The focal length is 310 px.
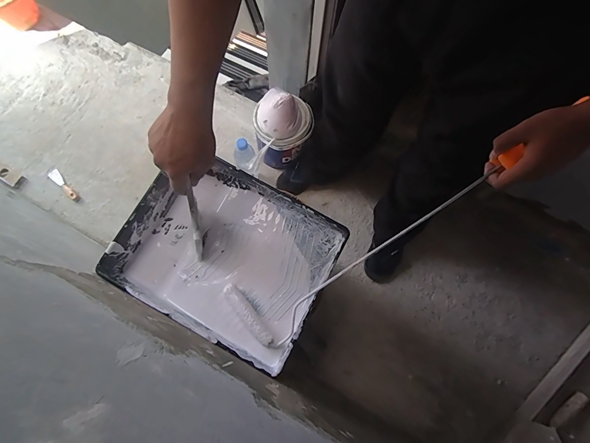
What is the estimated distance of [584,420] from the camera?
948mm

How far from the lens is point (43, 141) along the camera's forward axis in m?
1.204

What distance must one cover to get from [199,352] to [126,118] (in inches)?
46.26

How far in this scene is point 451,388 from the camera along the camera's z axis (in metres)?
0.947

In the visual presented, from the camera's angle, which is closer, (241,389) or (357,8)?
(241,389)

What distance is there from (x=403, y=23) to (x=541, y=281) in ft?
3.302

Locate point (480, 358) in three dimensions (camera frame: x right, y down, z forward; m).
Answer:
(0.557, 0.416, 0.984)

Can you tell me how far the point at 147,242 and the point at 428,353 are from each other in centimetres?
87.8

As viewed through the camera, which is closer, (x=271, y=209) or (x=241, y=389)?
(x=241, y=389)

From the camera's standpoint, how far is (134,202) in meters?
1.127

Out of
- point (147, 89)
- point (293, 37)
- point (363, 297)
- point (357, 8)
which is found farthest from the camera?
point (147, 89)

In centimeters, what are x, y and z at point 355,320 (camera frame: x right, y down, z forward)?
(18.8, 31.4, 100.7)

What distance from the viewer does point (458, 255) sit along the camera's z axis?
3.539ft

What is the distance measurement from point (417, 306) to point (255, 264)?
673 millimetres

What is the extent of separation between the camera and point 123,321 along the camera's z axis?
13.25 inches

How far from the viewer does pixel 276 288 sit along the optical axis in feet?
1.850

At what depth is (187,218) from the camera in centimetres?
61.4

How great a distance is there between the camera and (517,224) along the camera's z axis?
109.9cm

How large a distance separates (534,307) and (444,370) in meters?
0.365

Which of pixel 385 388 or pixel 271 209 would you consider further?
pixel 385 388

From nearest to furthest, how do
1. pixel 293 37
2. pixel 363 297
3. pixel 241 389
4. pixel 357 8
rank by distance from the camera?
pixel 241 389 < pixel 357 8 < pixel 293 37 < pixel 363 297

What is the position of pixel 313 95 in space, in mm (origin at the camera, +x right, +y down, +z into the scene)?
(54, -404, 1000)

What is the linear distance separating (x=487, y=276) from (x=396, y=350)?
1.291ft
